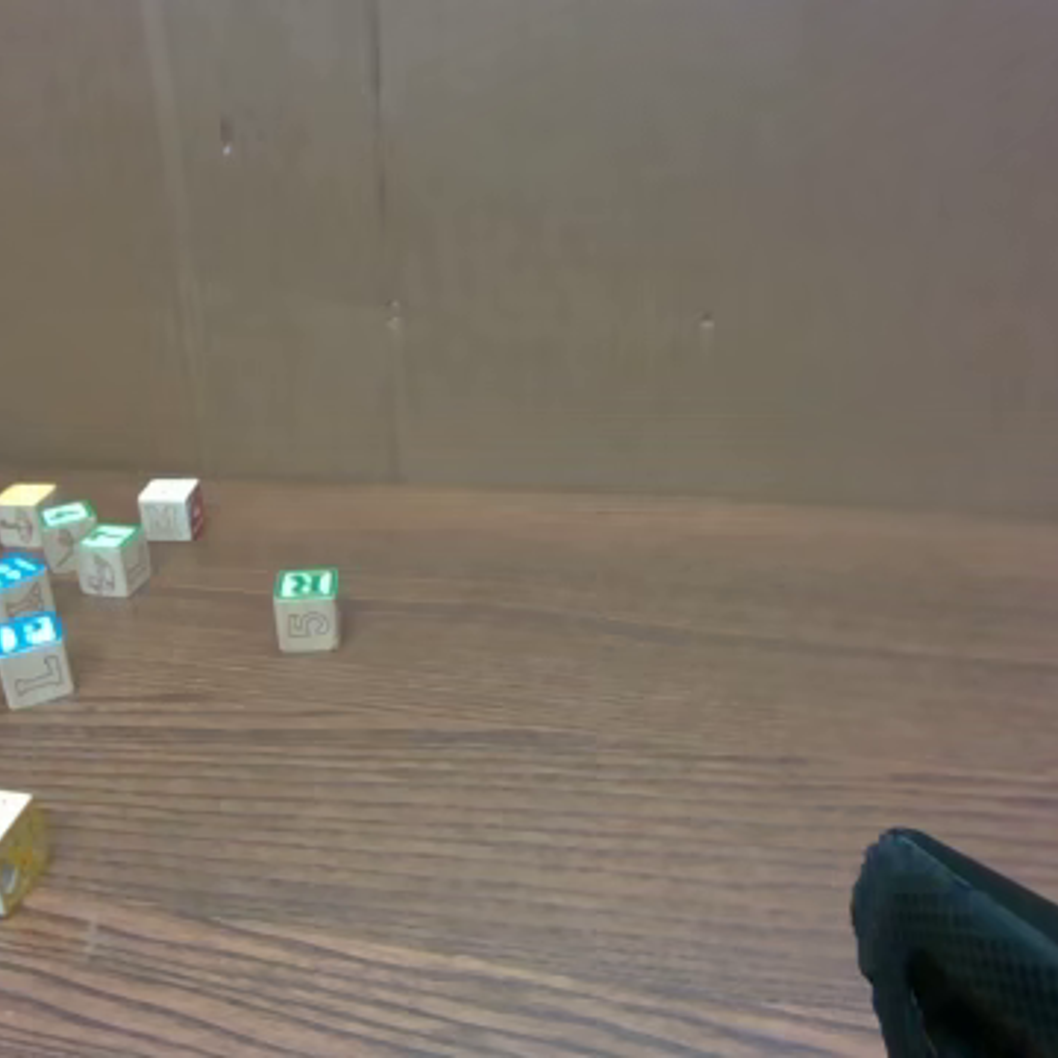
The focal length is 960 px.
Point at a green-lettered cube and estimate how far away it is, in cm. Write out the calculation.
Pixel: (307, 586)
Edges: (304, 572), (309, 651)
Apparent size = sqrt((309 - 304)**2 + (651 - 572)**2) = 79 px
True size ~ 3.9 cm
Distance = focal length * true size / apparent size = 960 * 3.9 / 79 = 47.4 cm
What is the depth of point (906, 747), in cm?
38.4
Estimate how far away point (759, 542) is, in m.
0.555
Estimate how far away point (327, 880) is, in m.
0.335
